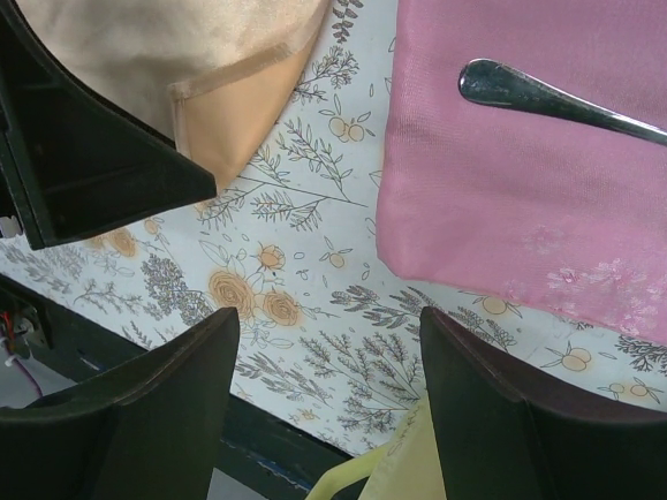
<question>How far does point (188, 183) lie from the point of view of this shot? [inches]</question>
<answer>9 inches</answer>
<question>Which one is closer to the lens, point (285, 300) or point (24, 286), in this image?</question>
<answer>point (285, 300)</answer>
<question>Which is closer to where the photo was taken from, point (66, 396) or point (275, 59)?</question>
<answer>point (66, 396)</answer>
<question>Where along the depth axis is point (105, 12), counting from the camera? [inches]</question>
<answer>10 inches</answer>
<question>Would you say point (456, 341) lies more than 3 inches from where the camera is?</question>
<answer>yes</answer>
